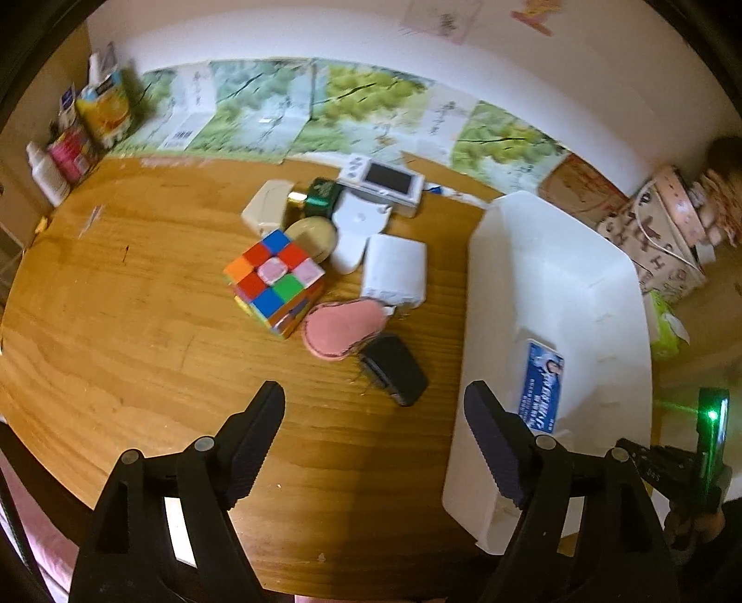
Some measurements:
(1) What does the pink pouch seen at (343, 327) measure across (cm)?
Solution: 4.4 centimeters.
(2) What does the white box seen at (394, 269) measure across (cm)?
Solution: 5.6 centimeters.
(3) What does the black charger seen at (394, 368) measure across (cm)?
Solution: 3.9 centimeters.
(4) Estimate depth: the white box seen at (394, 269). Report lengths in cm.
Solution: 24.6 centimeters.
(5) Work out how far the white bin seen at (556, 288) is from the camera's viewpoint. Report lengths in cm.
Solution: 32.0 centimeters.
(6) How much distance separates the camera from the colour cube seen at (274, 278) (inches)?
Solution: 7.7 inches.
